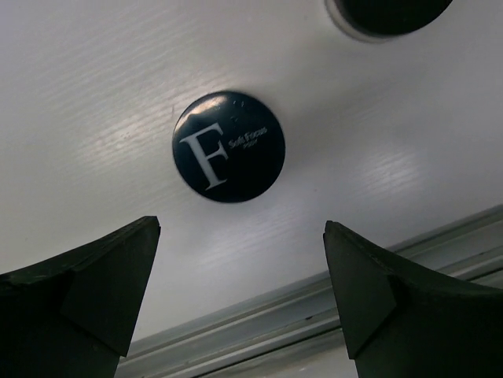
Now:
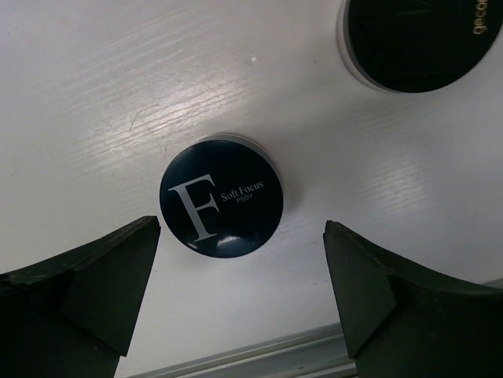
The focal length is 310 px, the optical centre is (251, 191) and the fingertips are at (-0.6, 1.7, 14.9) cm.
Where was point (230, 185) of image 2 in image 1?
[236, 132]
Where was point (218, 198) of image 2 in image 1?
[226, 145]
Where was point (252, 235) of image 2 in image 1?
[259, 179]
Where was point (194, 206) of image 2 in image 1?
[205, 155]
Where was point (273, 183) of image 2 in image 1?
[275, 128]
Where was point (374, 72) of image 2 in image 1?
[373, 19]
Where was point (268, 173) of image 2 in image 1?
[270, 119]
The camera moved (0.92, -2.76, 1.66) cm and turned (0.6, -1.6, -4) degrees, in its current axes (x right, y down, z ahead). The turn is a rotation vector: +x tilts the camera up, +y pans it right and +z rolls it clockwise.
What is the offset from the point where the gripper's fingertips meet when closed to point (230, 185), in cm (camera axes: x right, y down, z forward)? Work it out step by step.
In image 1: (236, 132)
Lens distortion: small
Without the rotation = (236, 132) rotated by (-0.6, 1.6, 4) degrees = (249, 135)
Disparity in y = 135 - 185 = -50 px
Pixels from centre = 135 - 191 = -56 px
Depth = (focal length * move down - pixels from centre * move ahead) / disparity = (310 * (-2.76) - (-56) * 1.66) / (-50) = (-855.6 - (-92.96)) / (-50) = -762.64 / (-50) = 15.3 cm
Right of the camera = (x - centre x) * depth / focal length = (230 - 251) * 15.3 / 310 = -1.0 cm
Down from the camera = (y - centre y) * depth / focal length = (185 - 191) * 15.3 / 310 = -0.3 cm
From the fingertips = (right, down, depth) - fingertips = (-1.0, -0.3, 15.3) - (-0.6, 1.7, 14.9) = (-0.4, -2.0, 0.4) cm
Would closing now pinch that exact spot? no
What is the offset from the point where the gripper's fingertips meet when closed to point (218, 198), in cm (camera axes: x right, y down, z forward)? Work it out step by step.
In image 1: (226, 145)
Lens distortion: small
Without the rotation = (226, 145) rotated by (-0.6, 1.6, 4) degrees = (238, 147)
Disparity in y = 147 - 198 = -51 px
Pixels from centre = 147 - 191 = -44 px
Depth = (focal length * move down - pixels from centre * move ahead) / disparity = (310 * (-2.76) - (-44) * 1.66) / (-51) = (-855.6 - (-73.04)) / (-51) = -782.56 / (-51) = 15.3 cm
Right of the camera = (x - centre x) * depth / focal length = (218 - 251) * 15.3 / 310 = -1.6 cm
Down from the camera = (y - centre y) * depth / focal length = (198 - 191) * 15.3 / 310 = 0.3 cm
From the fingertips = (right, down, depth) - fingertips = (-1.6, 0.3, 15.3) - (-0.6, 1.7, 14.9) = (-1.0, -1.4, 0.4) cm
Would closing now pinch that exact spot? maybe
